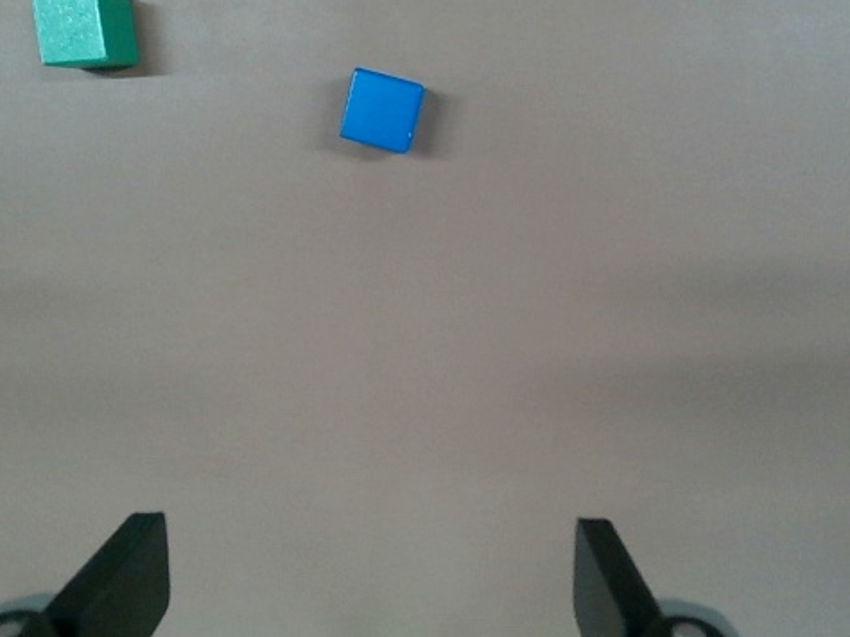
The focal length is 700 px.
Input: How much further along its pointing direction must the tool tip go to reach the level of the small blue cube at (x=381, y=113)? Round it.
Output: 34cm
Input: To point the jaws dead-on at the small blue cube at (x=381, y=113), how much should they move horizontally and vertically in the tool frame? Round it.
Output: left by 2cm, up by 14cm
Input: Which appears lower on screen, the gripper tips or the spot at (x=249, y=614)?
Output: the spot at (x=249, y=614)
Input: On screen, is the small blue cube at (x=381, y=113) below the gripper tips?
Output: no
